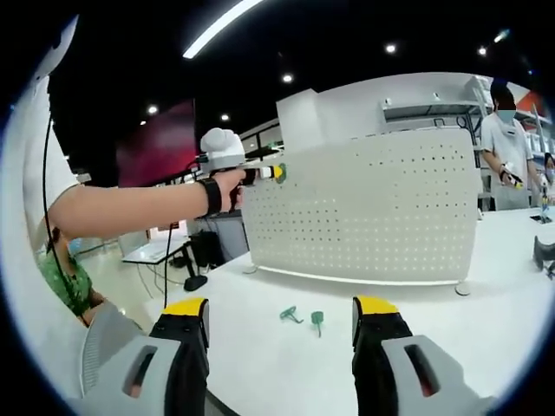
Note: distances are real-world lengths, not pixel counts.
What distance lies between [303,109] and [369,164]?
2733mm

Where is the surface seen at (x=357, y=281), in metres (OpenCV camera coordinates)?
(0.213, 0.183, 0.449)

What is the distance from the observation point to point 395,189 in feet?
1.14

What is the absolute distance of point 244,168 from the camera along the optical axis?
32.7 centimetres

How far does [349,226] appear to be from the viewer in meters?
0.43

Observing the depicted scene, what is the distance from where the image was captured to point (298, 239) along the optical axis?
0.54 meters

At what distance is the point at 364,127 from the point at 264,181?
8.389 ft

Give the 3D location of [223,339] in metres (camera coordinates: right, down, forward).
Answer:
(-0.122, 0.268, 0.314)

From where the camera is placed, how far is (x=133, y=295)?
1.85 m

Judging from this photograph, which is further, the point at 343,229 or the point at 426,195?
the point at 343,229

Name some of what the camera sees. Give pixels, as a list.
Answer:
- tabletop (434, 295)

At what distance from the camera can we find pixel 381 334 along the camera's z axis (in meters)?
0.06

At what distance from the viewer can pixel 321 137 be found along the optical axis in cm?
255.6

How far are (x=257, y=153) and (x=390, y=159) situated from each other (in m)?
4.12

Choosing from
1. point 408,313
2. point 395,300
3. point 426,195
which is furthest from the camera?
point 395,300

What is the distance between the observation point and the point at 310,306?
0.40m

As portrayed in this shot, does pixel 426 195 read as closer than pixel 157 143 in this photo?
Yes

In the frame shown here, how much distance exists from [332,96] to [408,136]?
114.68 inches
